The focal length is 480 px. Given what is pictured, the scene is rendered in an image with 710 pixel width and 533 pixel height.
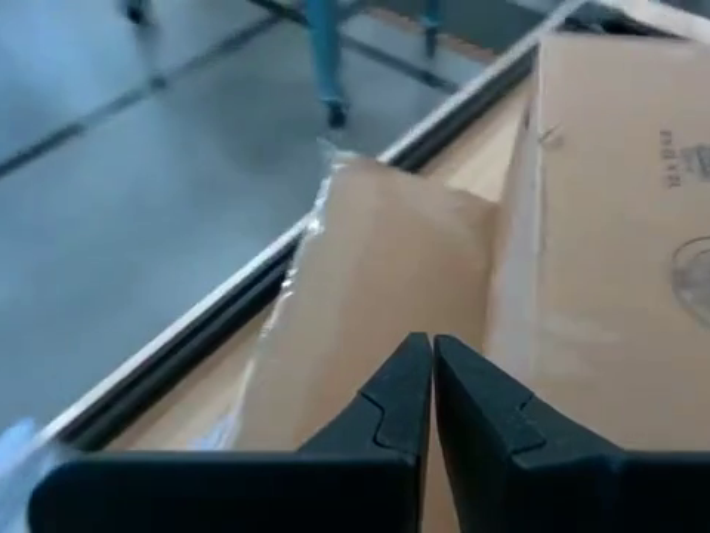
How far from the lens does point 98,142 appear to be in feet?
5.744

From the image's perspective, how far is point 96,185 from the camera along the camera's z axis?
1.635m

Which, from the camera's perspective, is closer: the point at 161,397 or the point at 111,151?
the point at 161,397

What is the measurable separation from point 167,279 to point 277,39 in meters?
1.234

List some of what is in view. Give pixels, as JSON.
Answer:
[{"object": "box wall", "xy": [684, 222]}]

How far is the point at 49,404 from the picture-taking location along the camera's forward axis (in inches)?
47.94

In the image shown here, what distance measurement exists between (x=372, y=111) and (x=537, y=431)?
5.929 ft

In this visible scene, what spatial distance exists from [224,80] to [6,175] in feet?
2.674

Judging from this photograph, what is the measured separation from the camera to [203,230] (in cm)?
150.4

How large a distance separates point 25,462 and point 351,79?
1.803m

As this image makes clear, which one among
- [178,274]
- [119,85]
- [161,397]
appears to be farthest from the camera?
[119,85]

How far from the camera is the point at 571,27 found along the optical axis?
60.7cm

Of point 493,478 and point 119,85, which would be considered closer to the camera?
point 493,478

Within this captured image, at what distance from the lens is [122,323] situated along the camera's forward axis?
52.59 inches

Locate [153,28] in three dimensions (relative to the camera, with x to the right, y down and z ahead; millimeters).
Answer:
(-876, -1034, 2154)

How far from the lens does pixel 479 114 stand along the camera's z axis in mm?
518

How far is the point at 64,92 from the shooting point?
6.255 feet

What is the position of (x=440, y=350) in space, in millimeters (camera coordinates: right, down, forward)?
(17, 16, 92)
